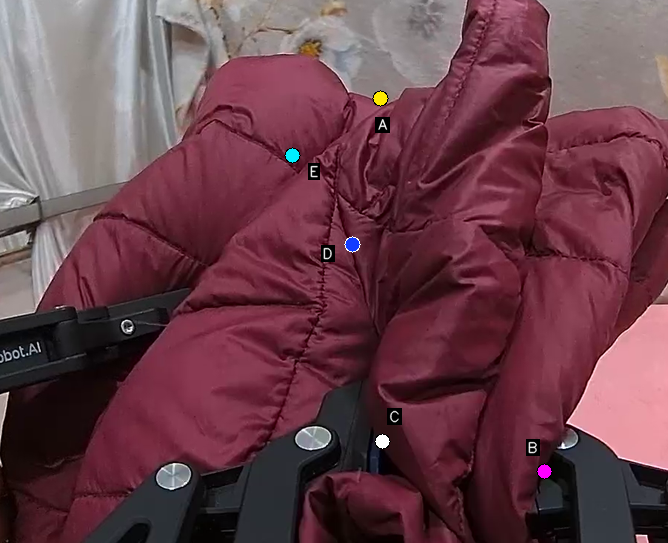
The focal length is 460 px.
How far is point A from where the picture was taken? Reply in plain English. From the lens, point A is about 67.3 cm away.
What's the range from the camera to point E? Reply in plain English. The camera is separated from point E by 19.6 cm.
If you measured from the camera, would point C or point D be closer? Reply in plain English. For point C versus point D, closer to the camera is point C.
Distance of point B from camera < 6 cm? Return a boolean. False
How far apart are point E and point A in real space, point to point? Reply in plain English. Between point E and point A, the distance is 53.0 cm.
